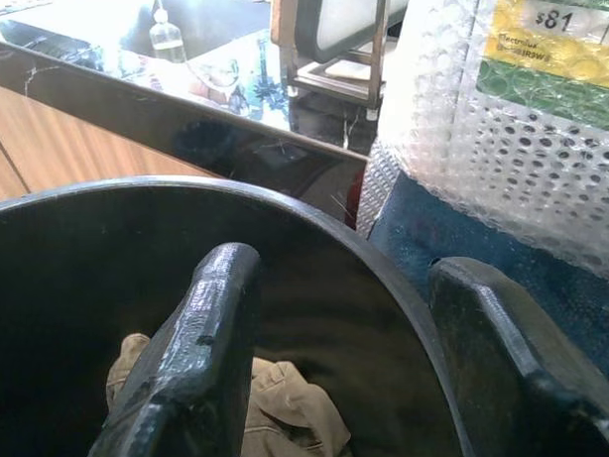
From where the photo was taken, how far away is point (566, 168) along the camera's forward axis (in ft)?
0.524

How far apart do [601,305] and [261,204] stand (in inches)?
6.68

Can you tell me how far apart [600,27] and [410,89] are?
9.3cm

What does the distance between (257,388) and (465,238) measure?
16.5 centimetres

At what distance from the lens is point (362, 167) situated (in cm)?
37.5

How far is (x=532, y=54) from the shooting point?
0.143 meters

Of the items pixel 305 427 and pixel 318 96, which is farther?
pixel 318 96

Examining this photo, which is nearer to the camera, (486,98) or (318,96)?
(486,98)

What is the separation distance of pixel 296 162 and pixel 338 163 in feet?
0.173

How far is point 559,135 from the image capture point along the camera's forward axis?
154mm

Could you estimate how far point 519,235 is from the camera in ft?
0.636

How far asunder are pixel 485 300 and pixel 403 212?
222mm

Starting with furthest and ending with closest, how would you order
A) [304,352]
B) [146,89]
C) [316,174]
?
[146,89] → [316,174] → [304,352]

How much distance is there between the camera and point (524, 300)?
72 millimetres

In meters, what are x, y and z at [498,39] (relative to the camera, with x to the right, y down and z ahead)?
(0.073, -0.071, 0.149)

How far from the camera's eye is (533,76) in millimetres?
148

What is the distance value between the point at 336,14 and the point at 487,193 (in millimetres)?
212

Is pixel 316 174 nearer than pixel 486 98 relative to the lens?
No

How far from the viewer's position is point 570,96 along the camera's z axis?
0.469 ft

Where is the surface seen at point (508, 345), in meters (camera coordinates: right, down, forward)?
(0.033, 0.019, 0.065)

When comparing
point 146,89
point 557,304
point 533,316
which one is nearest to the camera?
point 533,316

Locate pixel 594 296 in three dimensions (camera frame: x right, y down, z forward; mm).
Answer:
(138, 33, 189)

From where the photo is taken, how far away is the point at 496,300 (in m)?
0.072
